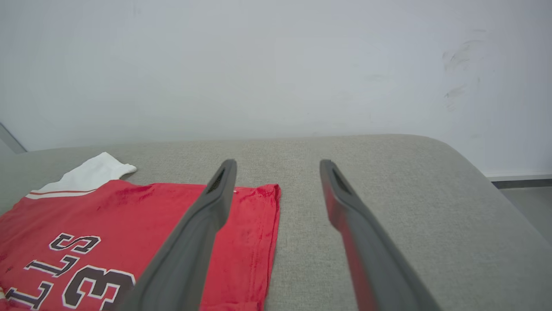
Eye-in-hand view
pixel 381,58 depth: 48.9 centimetres.
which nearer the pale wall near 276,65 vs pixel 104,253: Pixel 104,253.
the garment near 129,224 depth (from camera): 27.8 centimetres.
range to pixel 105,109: 61.4 centimetres.
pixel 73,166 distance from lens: 42.2 centimetres.
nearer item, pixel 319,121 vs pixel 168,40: Pixel 168,40.
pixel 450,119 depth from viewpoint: 56.9 centimetres.
